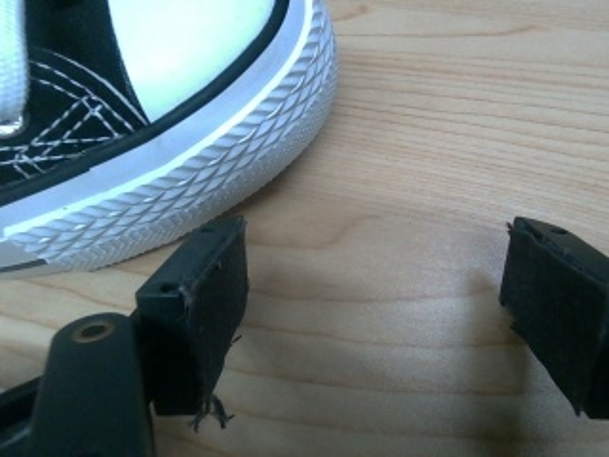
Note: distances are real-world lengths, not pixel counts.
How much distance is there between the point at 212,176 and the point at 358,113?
64 millimetres

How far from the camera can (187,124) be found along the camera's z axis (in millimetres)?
86

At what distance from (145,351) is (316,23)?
78 millimetres

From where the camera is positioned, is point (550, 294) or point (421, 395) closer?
point (550, 294)

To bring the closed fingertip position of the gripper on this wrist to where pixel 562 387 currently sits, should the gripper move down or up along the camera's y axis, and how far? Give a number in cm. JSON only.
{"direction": "down", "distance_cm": 2.1}

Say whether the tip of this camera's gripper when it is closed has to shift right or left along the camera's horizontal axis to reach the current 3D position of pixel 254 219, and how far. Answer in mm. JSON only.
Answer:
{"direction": "left", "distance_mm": 31}

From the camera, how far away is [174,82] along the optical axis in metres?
0.09

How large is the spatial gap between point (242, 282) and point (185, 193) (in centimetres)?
2.4

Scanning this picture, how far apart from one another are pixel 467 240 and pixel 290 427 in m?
0.07

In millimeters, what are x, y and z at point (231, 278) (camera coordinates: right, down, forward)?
(-14, 10, 81)

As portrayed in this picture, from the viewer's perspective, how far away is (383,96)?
14.0cm

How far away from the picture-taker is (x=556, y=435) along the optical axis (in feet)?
0.28

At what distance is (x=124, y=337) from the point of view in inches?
2.44

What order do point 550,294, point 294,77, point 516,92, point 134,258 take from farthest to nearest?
point 516,92, point 134,258, point 294,77, point 550,294

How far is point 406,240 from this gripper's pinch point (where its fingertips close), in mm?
11

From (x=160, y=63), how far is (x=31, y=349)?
76 millimetres

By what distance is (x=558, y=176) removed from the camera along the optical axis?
4.69 inches

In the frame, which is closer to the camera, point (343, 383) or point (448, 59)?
point (343, 383)

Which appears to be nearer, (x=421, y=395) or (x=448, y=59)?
(x=421, y=395)

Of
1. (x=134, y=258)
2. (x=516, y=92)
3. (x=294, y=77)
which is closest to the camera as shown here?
(x=294, y=77)

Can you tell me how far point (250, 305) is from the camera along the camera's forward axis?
10.7 cm

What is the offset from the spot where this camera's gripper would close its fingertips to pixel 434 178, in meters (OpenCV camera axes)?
(0.022, -0.022, 0.010)

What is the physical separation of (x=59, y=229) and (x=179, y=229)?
0.92 inches

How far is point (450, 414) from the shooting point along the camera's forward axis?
90 mm

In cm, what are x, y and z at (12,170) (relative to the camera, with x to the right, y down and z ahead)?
(-5.6, -1.1, 8.4)

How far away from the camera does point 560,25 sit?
15.3cm

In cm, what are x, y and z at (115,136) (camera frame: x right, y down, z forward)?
(-3.7, -1.8, 8.5)
